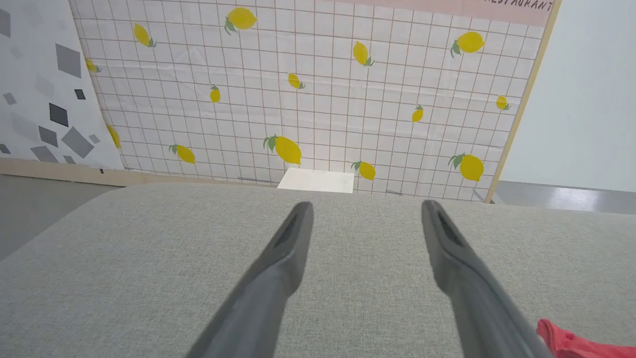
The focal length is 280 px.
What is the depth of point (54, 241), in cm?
29.2
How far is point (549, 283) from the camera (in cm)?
27.2
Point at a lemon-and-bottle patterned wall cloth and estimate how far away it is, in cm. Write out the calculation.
Pixel: (366, 86)
Edges: (98, 98), (522, 98)
Size in the image = 522 − 98 = 424 px
Physical size ≈ 127.6 cm
Distance from the camera = focal length × physical size / size in the image = 280 × 127.6 / 424 = 84.3 cm
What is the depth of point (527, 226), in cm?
36.6
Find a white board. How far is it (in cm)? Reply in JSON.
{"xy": [619, 133], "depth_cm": 100.8}
